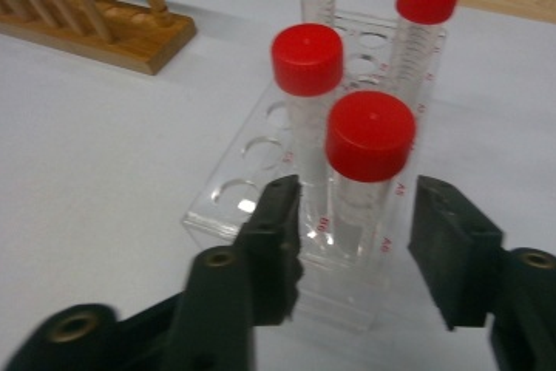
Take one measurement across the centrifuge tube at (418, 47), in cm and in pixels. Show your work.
Real span ~ 1.7 cm
Opposite edges: (393, 37), (433, 54)
Span in the image = sqrt((433 - 393)**2 + (54 - 37)**2) = 43 px
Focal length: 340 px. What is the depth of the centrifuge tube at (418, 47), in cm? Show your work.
Depth = focal length * real span / span in the image = 340 * 1.7 / 43 = 13.4 cm
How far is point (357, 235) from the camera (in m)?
0.116
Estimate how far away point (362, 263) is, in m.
0.117
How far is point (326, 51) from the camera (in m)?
0.092
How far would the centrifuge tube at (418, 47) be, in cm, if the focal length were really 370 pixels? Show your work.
Depth = focal length * real span / span in the image = 370 * 1.7 / 43 = 14.6 cm
